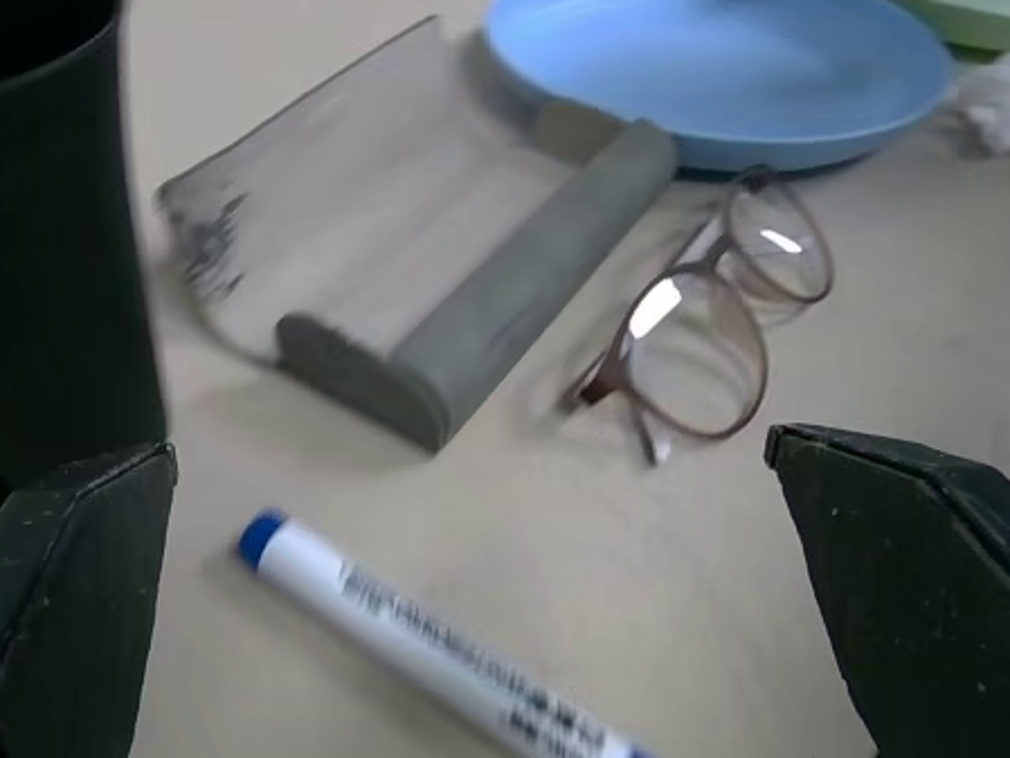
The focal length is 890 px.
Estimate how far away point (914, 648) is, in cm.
7.7
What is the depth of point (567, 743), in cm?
16.5
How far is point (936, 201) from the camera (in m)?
0.309
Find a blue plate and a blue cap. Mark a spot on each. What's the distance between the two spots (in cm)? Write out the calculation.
Blue plate: at (779, 68), depth ~ 38.4 cm
Blue cap: at (259, 531), depth ~ 19.9 cm
Difference across the image ~ 26.2 cm
Depth difference = 38.4 - 19.9 = 18.5 cm
Distance = sqrt(difference across the image**2 + depth difference**2) = sqrt(26.2**2 + 18.5**2) = 32.1 cm
